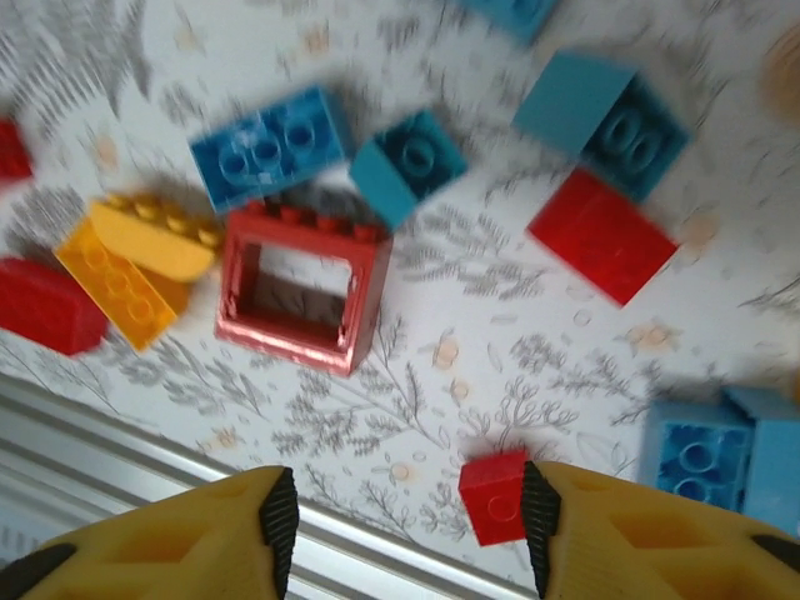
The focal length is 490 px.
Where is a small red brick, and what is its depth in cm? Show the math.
Pixel: (494, 500)
Edges: (494, 453), (494, 544)
Size in the image = 544 − 453 = 91 px
Actual size ≈ 3.9 cm
Depth = focal length × actual size ÷ size in the image = 490 × 3.9 ÷ 91 = 21.0 cm
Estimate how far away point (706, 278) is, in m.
0.198
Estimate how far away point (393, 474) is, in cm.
24.7
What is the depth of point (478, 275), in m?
0.216
